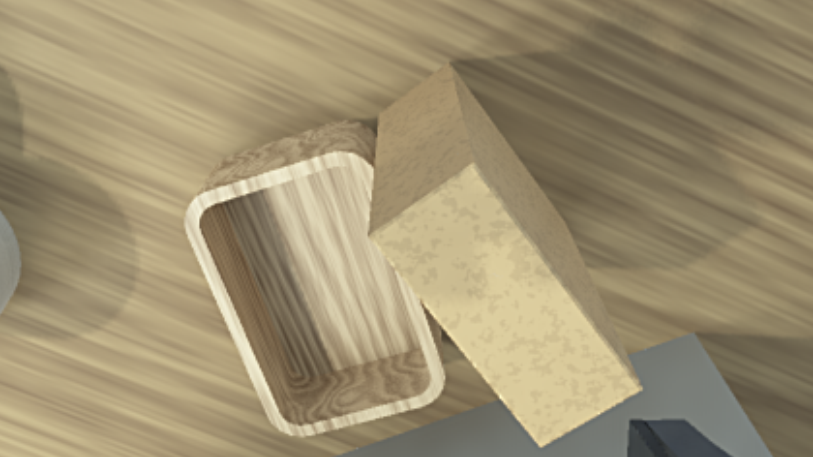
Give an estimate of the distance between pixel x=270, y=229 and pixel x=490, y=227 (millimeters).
approx. 137 millimeters
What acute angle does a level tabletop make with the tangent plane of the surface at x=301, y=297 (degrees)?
approx. 0 degrees
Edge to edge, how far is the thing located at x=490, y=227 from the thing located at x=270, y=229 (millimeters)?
approx. 6 millimeters
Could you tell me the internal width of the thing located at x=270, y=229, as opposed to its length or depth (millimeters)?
approx. 56 millimeters
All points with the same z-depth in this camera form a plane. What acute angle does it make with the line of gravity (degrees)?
approx. 68 degrees
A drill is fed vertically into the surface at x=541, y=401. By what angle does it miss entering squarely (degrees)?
approx. 0 degrees
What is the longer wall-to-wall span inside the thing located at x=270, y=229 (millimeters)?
approx. 89 millimeters
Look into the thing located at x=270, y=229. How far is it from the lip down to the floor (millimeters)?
approx. 34 millimeters
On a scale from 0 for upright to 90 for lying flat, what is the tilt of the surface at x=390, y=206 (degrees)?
approx. 0 degrees
